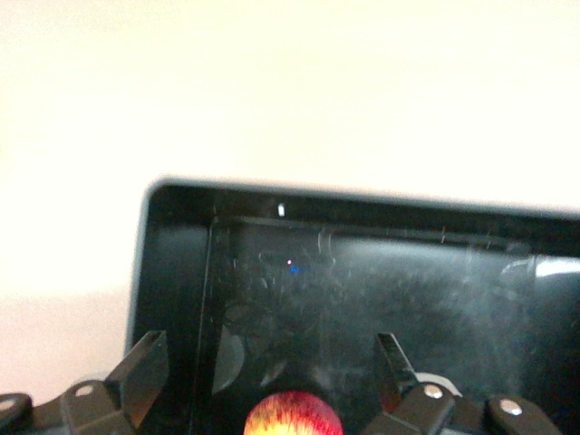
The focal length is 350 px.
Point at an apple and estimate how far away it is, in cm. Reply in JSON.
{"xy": [292, 415], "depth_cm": 20.8}
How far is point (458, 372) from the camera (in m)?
0.255
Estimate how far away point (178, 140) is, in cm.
28.3
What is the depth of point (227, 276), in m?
0.268
